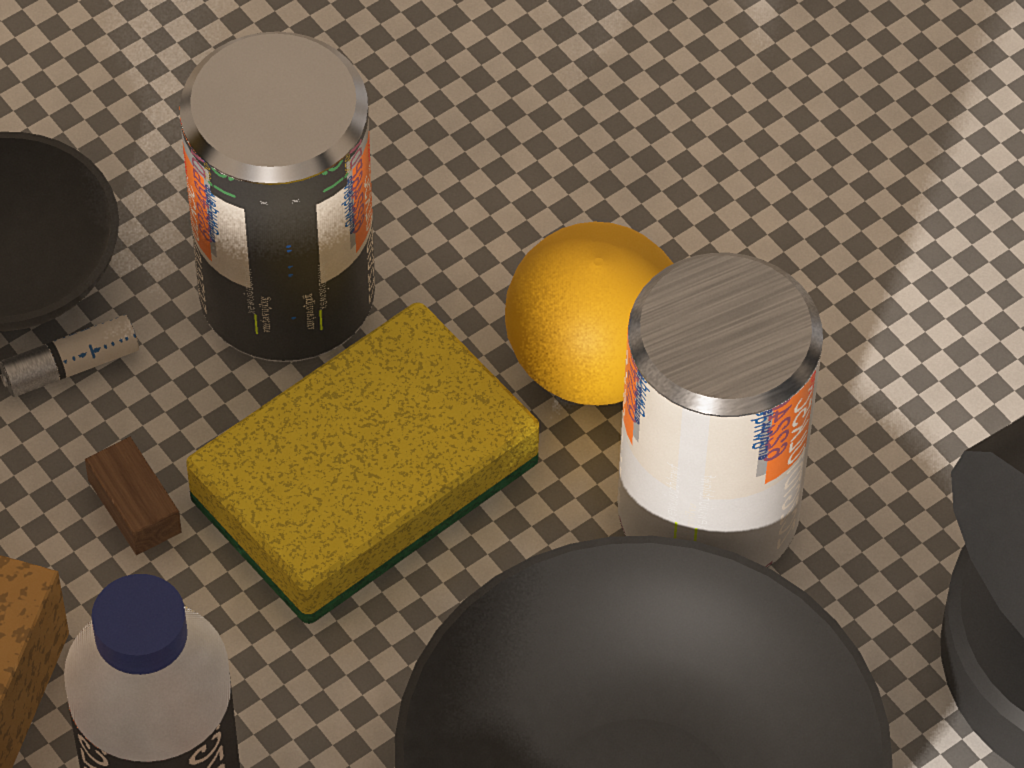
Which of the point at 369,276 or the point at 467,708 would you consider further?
the point at 369,276

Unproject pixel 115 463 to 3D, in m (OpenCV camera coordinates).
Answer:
(-0.143, 0.029, 1.430)

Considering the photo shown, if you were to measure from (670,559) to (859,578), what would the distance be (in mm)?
82

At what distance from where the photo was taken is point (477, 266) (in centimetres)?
149.7

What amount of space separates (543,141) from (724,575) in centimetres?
22.6

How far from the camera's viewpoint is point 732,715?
4.555ft

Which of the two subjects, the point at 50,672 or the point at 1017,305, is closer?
the point at 50,672

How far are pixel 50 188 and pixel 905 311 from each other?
12.83 inches

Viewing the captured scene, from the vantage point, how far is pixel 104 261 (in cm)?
146.4

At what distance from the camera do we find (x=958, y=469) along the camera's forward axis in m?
1.316

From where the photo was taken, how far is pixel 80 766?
1343 mm

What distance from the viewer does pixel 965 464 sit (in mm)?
1309

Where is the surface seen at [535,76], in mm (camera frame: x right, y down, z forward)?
(9, -120, 1546)

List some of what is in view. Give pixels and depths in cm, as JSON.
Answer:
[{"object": "battery", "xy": [69, 355], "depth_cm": 145.8}, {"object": "ball", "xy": [579, 308], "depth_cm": 141.3}]

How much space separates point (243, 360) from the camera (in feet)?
4.835

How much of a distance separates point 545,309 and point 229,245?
4.53 inches

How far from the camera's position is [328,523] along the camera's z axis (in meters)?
1.404
